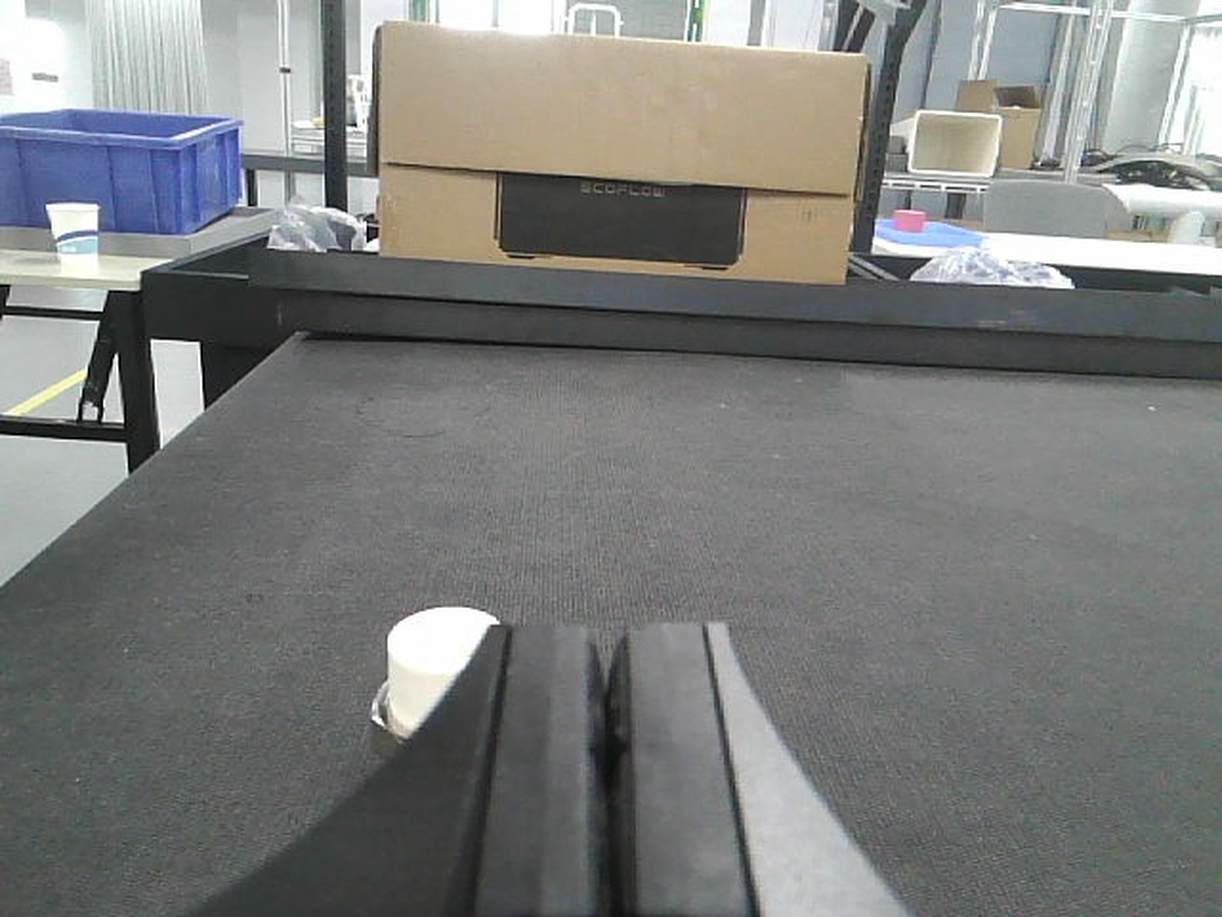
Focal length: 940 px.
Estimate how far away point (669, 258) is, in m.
0.884
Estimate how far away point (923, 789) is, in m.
0.339
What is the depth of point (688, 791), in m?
0.078
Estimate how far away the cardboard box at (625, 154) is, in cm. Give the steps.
Real size: about 45.6 cm
Endpoints: (372, 137), (856, 171)
Size in the image = sqrt((856 - 372)^2 + (171 - 137)^2) = 485 px
Distance from the camera = focal length * real size / size in the image = 940 * 45.6 / 485 = 88.4 cm
